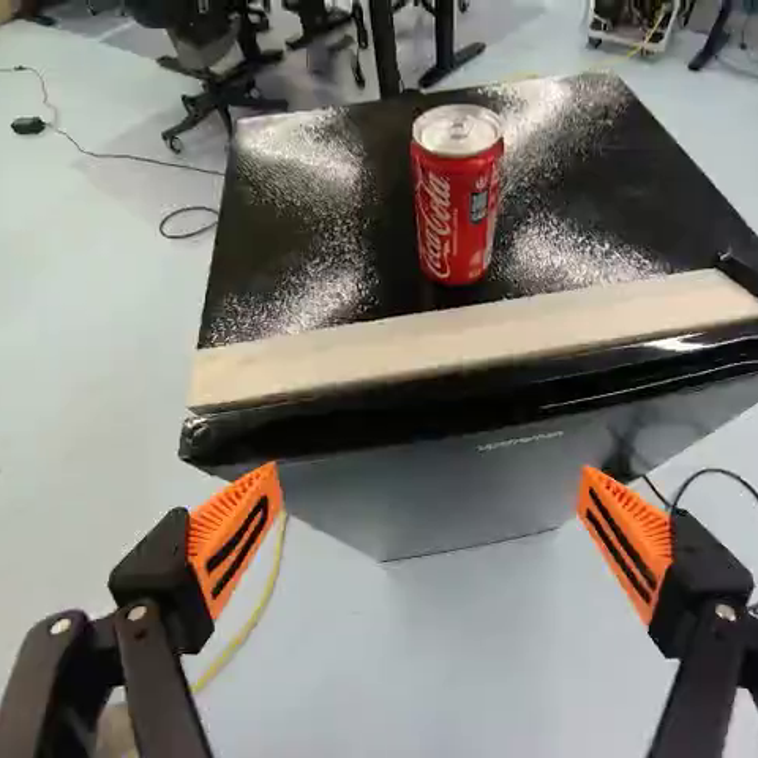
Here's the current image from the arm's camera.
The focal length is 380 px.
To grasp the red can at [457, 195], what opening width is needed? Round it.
Best guess: 6 centimeters.
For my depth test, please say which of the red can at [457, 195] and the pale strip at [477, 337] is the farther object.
the pale strip
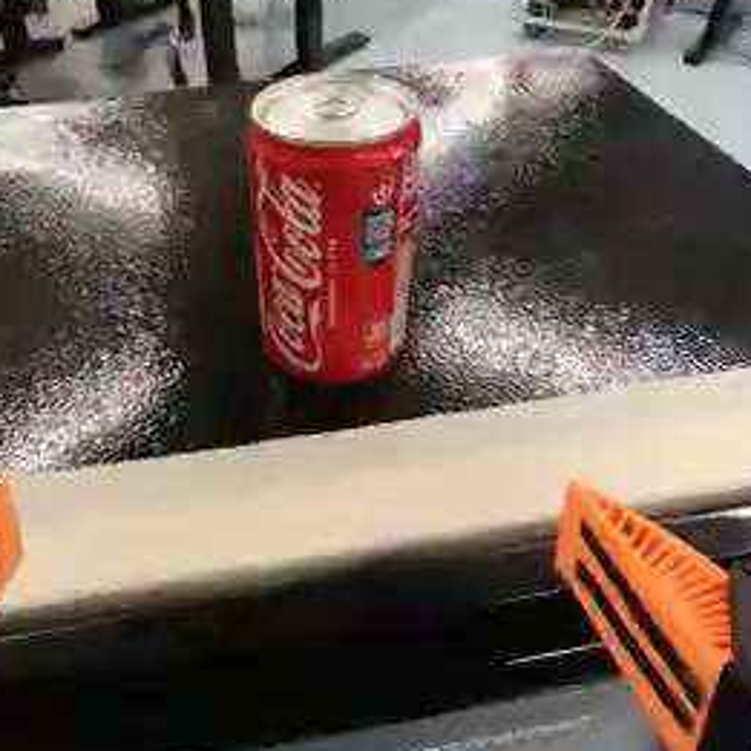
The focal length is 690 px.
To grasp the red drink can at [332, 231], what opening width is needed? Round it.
Best guess: 6 centimeters.
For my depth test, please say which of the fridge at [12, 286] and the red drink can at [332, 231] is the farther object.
the fridge
